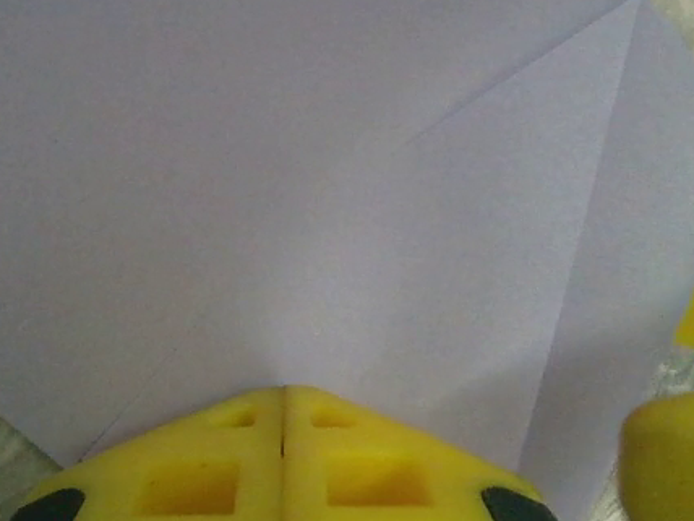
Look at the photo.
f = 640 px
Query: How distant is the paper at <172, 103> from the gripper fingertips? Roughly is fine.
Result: 5 cm
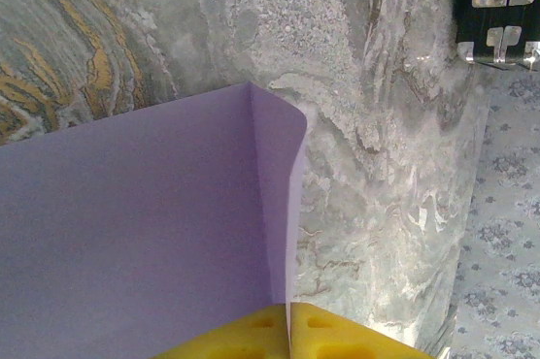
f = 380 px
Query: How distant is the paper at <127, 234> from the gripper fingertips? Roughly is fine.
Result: 5 cm
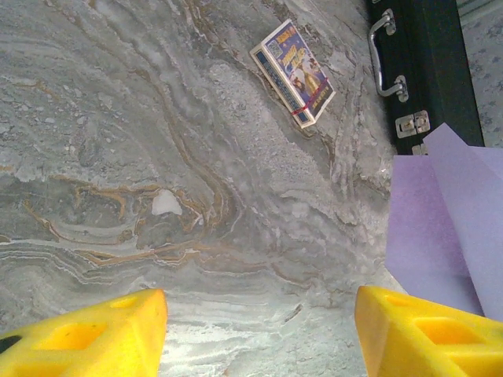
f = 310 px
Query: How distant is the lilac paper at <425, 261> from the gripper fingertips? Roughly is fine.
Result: 19 cm
